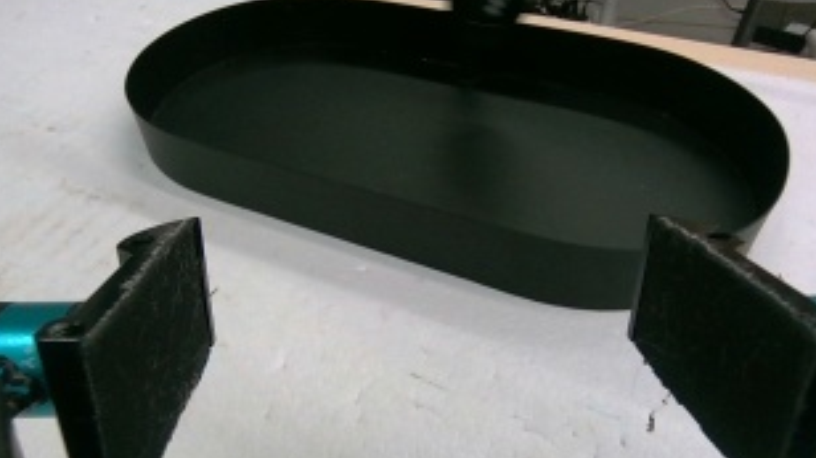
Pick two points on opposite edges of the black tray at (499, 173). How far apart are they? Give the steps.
Real size ~ 28.8 cm
Opposite edges: (127, 81), (766, 208)
Size in pixels = sqrt((766 - 127)**2 + (208 - 81)**2) = 651 px
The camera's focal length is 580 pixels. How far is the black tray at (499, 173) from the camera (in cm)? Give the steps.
Distance = focal length * real size / size in pixels = 580 * 28.8 / 651 = 25.7 cm
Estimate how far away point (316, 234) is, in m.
0.24
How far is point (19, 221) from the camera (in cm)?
24.8
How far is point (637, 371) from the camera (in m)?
0.19
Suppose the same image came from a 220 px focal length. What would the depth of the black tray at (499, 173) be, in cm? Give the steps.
Distance = focal length * real size / size in pixels = 220 * 28.8 / 651 = 9.7 cm
